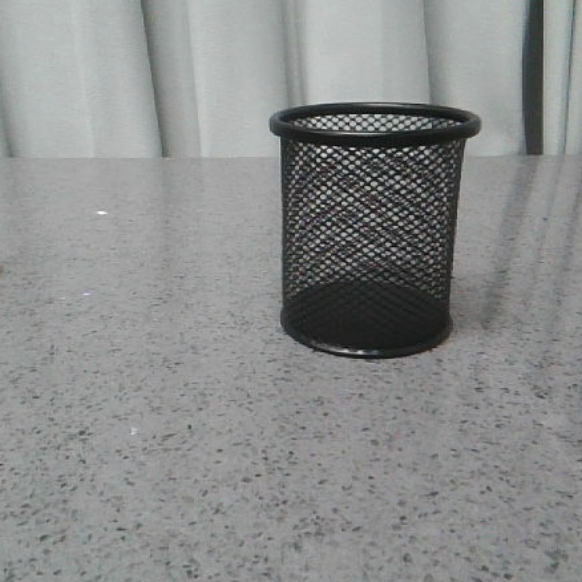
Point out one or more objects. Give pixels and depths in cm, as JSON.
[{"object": "black mesh pen bucket", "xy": [370, 227], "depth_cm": 25.9}]
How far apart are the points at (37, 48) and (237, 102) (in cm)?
21.9
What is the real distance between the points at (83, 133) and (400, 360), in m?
0.55
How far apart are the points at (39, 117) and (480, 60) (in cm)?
46.8
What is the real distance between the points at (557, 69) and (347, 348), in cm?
51.5
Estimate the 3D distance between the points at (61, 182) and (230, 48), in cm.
24.2
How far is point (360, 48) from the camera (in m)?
0.63
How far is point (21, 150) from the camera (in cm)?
71.1
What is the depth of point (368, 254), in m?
0.26
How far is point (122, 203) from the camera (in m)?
0.69
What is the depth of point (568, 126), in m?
0.68
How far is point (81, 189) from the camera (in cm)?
72.5
